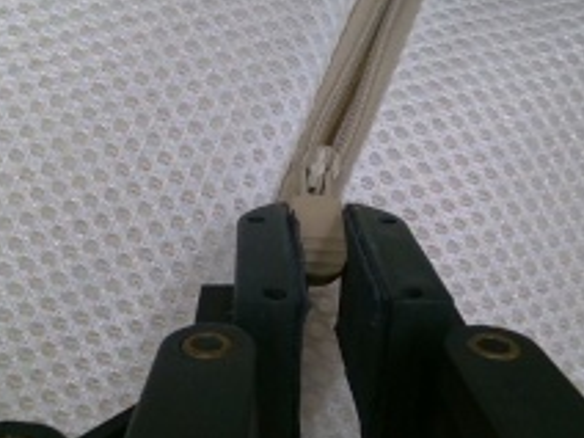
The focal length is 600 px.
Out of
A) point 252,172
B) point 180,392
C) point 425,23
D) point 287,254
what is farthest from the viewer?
point 425,23

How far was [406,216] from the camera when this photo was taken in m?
0.118

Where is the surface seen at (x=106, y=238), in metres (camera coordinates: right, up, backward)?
(-0.037, -0.004, -0.118)

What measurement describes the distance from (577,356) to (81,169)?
10.9 centimetres

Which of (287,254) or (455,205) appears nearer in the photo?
(287,254)

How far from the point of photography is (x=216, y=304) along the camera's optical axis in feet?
0.297

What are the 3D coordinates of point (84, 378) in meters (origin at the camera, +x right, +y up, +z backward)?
(-0.038, -0.029, -0.106)

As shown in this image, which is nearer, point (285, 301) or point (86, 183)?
point (285, 301)

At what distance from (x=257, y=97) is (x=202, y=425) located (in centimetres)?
8.6

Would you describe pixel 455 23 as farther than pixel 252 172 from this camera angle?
Yes

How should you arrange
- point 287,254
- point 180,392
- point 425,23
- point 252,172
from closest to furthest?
point 180,392, point 287,254, point 252,172, point 425,23

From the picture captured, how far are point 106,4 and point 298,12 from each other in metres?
0.042

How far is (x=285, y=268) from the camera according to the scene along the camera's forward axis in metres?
0.082

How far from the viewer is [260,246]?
8.7 cm

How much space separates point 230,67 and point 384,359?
0.079 meters

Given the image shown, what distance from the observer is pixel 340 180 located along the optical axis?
0.118 metres

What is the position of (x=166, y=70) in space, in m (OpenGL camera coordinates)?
(-0.027, 0.031, -0.128)

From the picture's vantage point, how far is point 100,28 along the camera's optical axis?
0.129 meters

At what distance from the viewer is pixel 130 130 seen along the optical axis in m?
0.123

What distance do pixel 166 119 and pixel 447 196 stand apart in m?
0.061

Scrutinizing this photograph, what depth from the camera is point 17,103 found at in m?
0.122

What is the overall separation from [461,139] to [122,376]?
0.281 feet

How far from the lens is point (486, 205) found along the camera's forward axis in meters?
0.129
